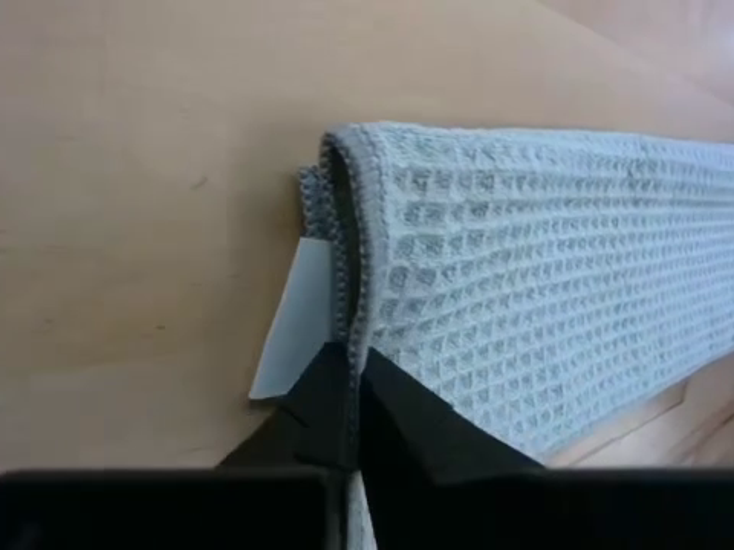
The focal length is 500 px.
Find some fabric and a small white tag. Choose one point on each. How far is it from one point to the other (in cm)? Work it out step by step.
Fabric: pixel (555, 257), depth ~ 15.5 cm
Small white tag: pixel (297, 335), depth ~ 10.8 cm
Offset in the image plane ~ 8.3 cm
Depth offset = 15.5 - 10.8 = 4.7 cm
Total distance = sqrt(offset in the image plane**2 + depth offset**2) = sqrt(8.3**2 + 4.7**2) = 9.5 cm
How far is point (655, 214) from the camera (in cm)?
19.3
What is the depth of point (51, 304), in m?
0.079
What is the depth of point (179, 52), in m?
0.081
